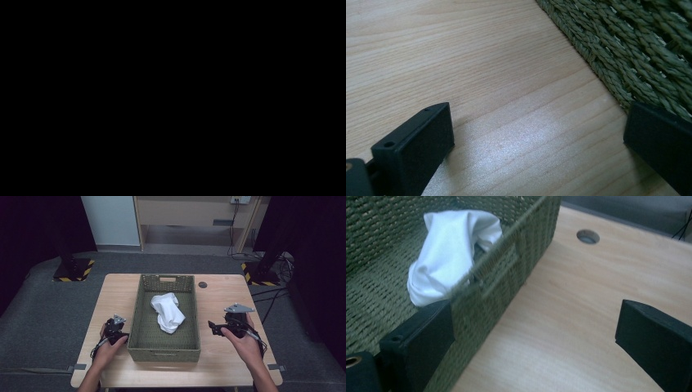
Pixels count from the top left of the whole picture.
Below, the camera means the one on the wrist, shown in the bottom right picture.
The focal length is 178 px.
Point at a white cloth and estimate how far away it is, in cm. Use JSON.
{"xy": [450, 253], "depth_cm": 24.9}
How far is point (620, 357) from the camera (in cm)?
23.7
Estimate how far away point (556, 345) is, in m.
0.24
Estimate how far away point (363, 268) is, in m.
0.30
